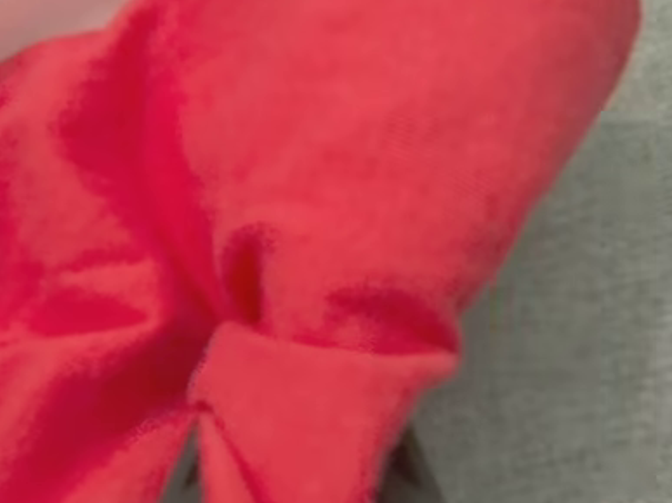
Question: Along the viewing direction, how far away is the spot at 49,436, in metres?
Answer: 0.101 m.

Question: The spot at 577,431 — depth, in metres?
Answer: 0.124 m.

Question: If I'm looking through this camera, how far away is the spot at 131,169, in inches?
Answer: 4.4 in.

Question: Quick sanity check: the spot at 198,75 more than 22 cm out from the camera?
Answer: Nope.

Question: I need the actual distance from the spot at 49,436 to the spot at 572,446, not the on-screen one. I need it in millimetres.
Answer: 72 mm.

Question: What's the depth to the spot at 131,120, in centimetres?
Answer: 11.2 cm.

